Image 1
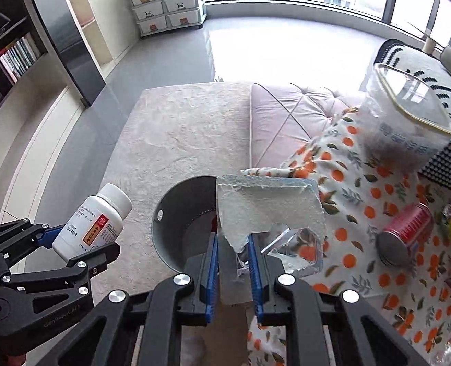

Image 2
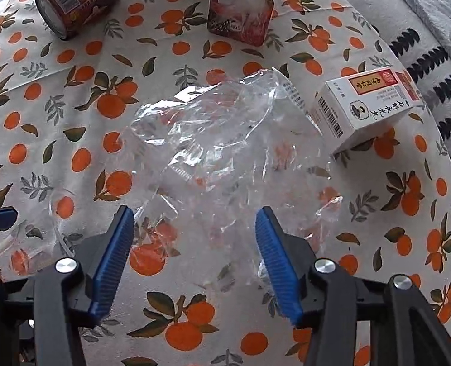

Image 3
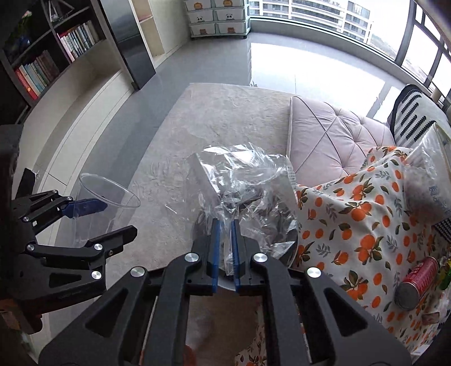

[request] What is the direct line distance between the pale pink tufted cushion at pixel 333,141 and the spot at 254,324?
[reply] 772 millimetres.
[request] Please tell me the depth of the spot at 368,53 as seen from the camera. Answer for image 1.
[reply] 1364 millimetres.
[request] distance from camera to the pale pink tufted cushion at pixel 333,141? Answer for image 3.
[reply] 610 millimetres.
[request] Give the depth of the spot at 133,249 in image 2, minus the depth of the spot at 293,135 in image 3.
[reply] -442 millimetres.
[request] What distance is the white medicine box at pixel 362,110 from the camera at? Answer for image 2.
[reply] 201 millimetres.
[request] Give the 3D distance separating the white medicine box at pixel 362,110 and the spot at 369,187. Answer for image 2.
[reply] 76 millimetres.
